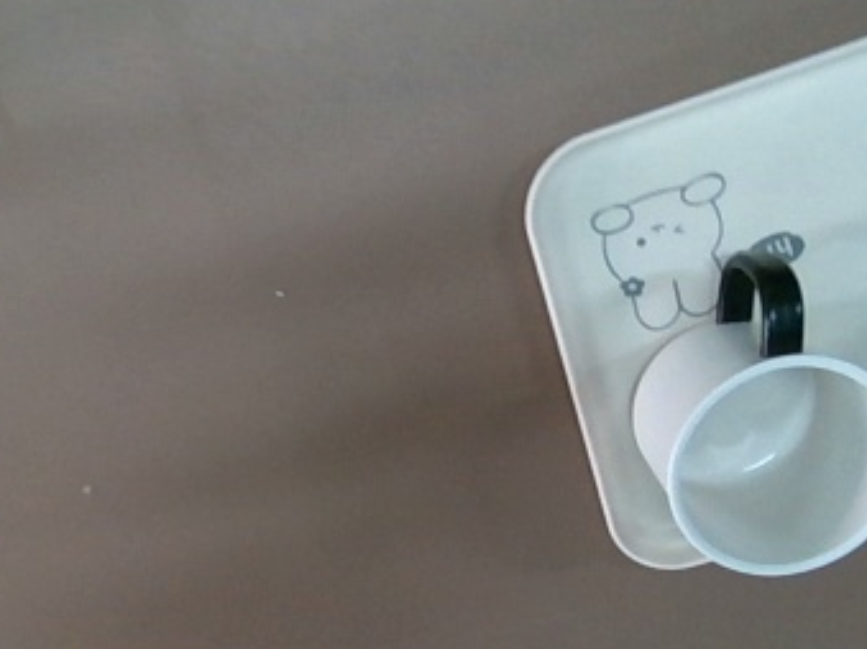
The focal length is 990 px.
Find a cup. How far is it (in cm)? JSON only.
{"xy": [778, 448], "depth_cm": 47.8}
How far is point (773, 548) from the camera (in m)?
0.427
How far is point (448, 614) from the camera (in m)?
0.524
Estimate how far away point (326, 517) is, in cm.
50.8
